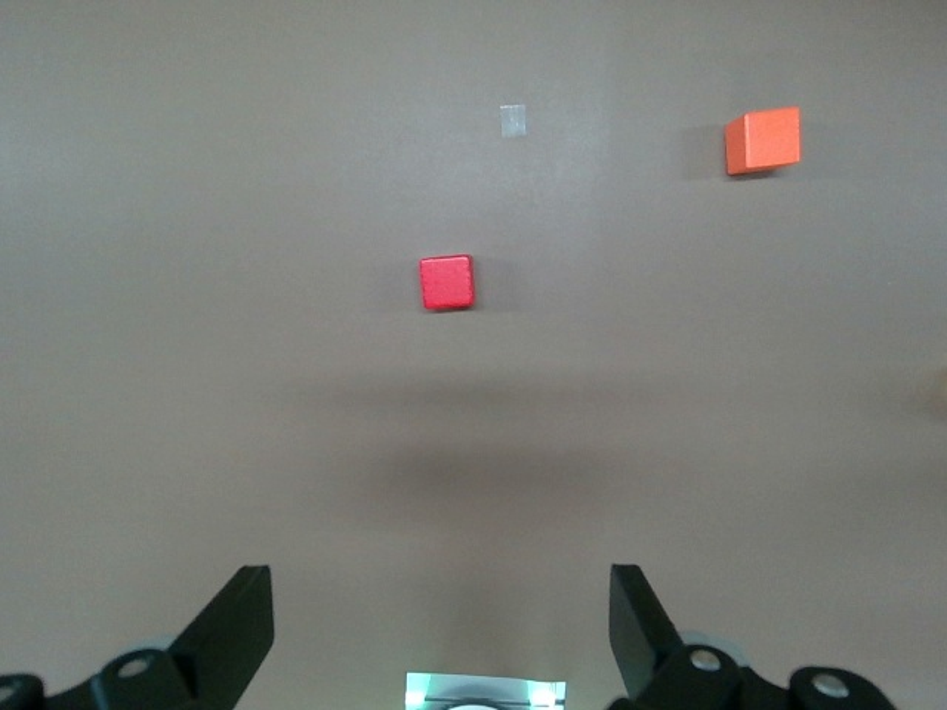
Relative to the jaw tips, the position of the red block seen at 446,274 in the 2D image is higher.
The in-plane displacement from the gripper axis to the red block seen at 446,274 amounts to 0.9 inches to the left and 4.4 inches up.
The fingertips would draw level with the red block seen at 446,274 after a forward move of 16.1 inches.
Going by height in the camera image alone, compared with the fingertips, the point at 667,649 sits lower.
